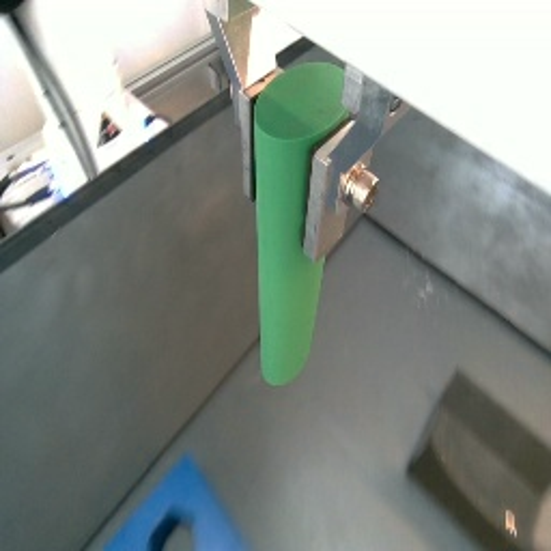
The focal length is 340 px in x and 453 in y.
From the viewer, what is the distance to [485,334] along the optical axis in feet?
1.496

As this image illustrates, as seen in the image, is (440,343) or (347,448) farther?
(440,343)

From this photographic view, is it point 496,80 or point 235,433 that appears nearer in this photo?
point 496,80

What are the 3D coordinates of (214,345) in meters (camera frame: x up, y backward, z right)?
(-0.062, -0.411, -0.067)

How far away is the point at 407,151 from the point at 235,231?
29.4 centimetres

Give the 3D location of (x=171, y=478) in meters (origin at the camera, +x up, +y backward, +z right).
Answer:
(-0.146, -0.324, -0.095)

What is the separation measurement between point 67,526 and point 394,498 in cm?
33.5

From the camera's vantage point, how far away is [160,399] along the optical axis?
376 mm

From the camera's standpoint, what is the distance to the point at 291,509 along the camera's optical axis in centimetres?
35.7

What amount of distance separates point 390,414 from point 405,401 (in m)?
0.025

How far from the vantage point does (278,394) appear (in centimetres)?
41.8

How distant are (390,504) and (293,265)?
0.966 ft

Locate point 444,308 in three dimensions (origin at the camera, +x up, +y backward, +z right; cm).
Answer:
(-3.3, -47.5, 24.9)

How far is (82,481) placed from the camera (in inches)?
13.15

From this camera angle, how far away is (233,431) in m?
0.396

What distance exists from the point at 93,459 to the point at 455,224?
512 millimetres

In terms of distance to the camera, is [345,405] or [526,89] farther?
[345,405]

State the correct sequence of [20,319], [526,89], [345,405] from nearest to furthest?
[526,89] < [20,319] < [345,405]

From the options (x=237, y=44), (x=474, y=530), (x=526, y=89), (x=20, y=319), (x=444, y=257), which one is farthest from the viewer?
(x=444, y=257)

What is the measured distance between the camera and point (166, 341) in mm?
380

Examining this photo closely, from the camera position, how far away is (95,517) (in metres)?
0.341

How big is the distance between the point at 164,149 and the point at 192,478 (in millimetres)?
266

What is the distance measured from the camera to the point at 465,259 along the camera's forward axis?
0.480m
